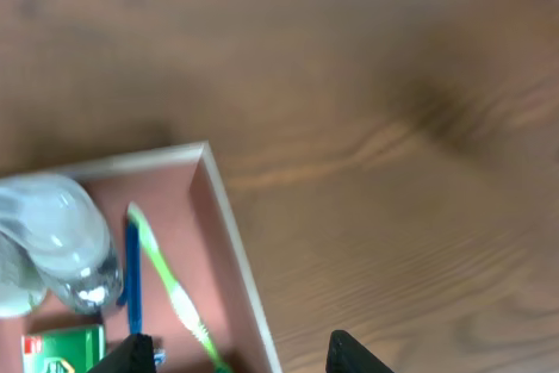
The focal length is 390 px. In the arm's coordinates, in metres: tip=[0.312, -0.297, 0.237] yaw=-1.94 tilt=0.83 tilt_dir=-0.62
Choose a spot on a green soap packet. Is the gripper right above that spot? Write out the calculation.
Green soap packet: pixel (62, 352)
Spot straight below the gripper: (150, 351)
Gap right in the image ≈ -0.064 m
Gap up in the image ≈ -0.001 m
Image right, in the arm's axes = (cos(yaw), sin(yaw)) = (cos(-1.94), sin(-1.94)) = (-0.361, -0.933)
Image up, in the arm's axes = (-sin(yaw), cos(yaw)) = (0.933, -0.361)
Move = gap right * image right + gap up * image up = -0.064 * (-0.361, -0.933) + (-0.001) * (0.933, -0.361) = (0.022, 0.060) m
New position = tip + move = (0.312, -0.297) + (0.022, 0.060) = (0.334, -0.237) m
Length of the move = sqrt(0.022^2 + 0.060^2) = 0.064 m
Lined up (within 0.02 m)? 0.064 >= 0.02, so no
